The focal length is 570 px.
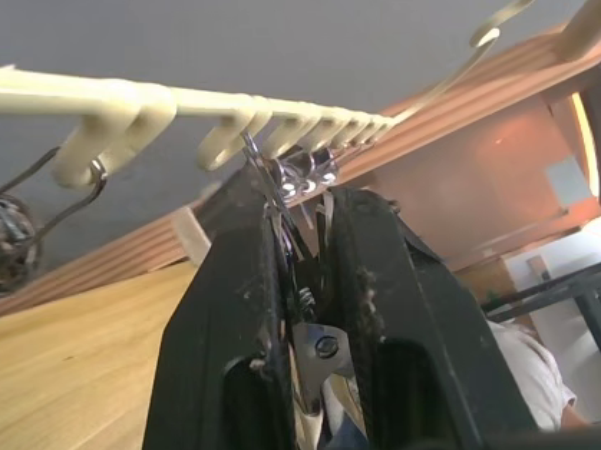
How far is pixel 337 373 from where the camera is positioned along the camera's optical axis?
0.292 feet

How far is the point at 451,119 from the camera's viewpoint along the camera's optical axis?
19.04 inches

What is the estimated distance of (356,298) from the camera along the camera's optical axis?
0.232 feet

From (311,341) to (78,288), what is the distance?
1.604ft

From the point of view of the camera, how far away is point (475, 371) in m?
0.07

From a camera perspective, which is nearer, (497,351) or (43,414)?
(497,351)

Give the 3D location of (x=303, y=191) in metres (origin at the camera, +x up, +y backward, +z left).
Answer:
(0.006, -0.095, 0.000)

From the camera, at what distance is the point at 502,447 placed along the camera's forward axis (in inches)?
2.10

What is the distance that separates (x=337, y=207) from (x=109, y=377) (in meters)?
0.37

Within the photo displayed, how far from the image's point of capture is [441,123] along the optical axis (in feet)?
1.60

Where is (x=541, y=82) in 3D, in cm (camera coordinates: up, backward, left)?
(11.4, -45.7, -19.1)

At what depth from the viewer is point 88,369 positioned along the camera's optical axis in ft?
1.29

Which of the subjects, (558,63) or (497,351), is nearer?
(497,351)

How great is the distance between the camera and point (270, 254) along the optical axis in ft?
0.27

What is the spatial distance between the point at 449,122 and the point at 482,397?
44.6 centimetres

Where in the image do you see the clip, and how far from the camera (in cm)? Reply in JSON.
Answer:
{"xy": [284, 185], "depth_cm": 9.3}
